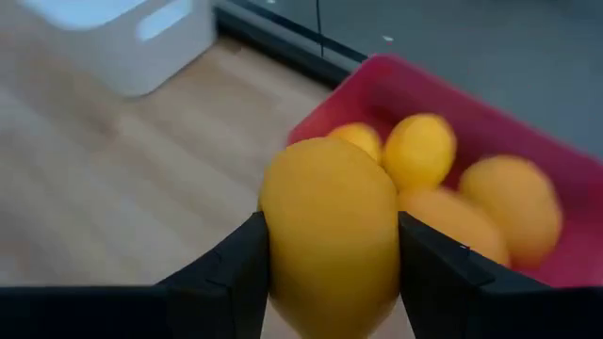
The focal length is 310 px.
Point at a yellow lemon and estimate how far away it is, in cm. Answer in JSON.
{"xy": [419, 151], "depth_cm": 21.2}
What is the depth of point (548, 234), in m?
0.187
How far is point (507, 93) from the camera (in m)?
0.333
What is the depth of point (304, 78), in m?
0.313
